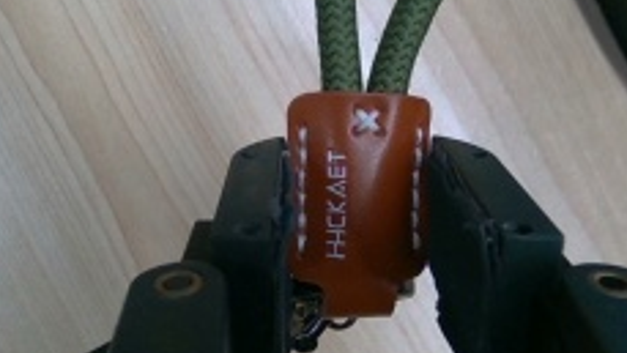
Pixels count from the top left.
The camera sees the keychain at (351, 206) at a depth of 95 millimetres.
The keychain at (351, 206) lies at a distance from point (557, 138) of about 147 millimetres.
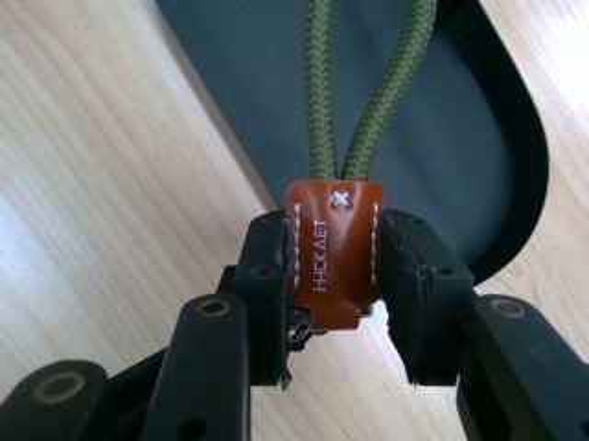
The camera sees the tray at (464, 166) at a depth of 245 millimetres.
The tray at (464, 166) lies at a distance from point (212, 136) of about 154 millimetres.
